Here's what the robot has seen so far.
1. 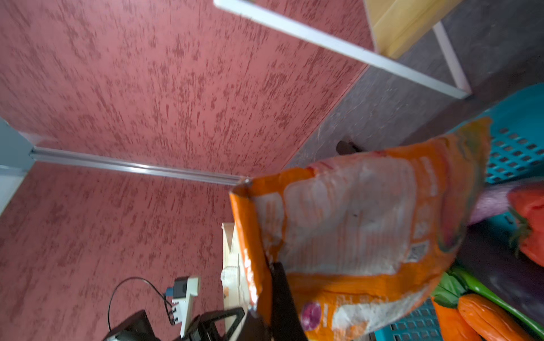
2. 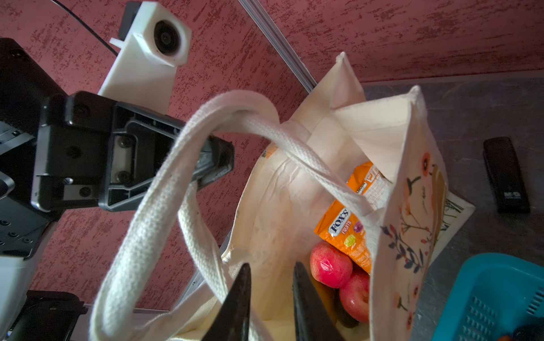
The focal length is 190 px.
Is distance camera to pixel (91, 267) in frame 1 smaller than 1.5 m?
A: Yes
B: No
A: Yes

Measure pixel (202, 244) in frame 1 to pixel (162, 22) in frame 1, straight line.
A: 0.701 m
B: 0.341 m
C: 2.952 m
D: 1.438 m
A: 0.701 m

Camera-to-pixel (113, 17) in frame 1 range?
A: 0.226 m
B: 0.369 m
B: 0.369 m

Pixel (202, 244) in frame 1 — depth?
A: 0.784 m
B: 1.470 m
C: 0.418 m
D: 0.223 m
A: 0.784 m

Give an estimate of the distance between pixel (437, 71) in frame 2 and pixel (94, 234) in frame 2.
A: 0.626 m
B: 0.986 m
B: 0.986 m

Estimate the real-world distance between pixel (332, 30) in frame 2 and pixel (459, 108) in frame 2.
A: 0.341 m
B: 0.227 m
A: 0.341 m

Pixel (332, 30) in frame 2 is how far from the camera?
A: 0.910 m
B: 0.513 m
B: 0.513 m

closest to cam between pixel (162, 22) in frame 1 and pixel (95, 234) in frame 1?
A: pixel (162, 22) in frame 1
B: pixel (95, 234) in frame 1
A: pixel (162, 22) in frame 1

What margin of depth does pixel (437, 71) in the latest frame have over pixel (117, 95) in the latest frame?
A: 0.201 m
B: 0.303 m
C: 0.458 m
B: 0.303 m

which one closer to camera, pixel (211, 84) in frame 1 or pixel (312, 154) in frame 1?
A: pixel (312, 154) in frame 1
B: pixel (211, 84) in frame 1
B: pixel (211, 84) in frame 1

